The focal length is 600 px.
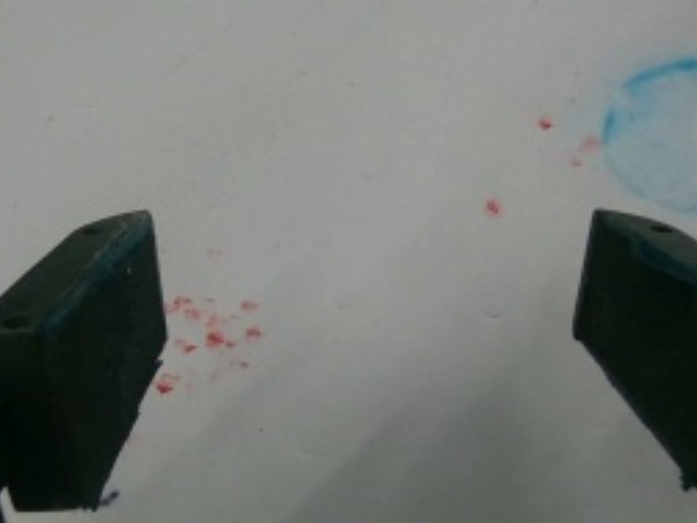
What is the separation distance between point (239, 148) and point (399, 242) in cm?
6.5

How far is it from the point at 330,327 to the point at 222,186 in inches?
2.43

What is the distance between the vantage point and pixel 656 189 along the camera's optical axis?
0.142 metres

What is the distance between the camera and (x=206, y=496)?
0.130 m

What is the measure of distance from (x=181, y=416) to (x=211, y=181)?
0.073 m

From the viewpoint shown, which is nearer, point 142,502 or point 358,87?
point 142,502

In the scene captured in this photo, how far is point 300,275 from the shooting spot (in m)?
0.156

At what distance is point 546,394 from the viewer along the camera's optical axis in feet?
0.405

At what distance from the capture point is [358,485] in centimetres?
12.3

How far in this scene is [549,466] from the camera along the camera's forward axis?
0.380ft

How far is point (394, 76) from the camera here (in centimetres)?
18.6

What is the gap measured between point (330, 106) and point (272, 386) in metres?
0.090

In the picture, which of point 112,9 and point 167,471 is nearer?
point 167,471

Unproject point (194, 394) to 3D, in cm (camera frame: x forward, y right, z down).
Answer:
(14.5, -3.8, 3.2)

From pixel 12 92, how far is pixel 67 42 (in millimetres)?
31

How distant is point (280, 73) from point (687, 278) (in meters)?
0.151

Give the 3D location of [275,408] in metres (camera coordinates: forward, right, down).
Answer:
(0.138, -0.017, 0.034)

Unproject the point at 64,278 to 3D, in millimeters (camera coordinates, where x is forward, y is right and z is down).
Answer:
(82, -39, 2)

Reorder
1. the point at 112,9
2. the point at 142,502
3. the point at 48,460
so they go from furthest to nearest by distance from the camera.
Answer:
the point at 112,9, the point at 142,502, the point at 48,460

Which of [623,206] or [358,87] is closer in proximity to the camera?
[623,206]

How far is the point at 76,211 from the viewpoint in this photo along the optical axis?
0.192 meters

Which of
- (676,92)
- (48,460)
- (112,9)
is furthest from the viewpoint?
(112,9)

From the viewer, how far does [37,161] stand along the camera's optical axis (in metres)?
0.211
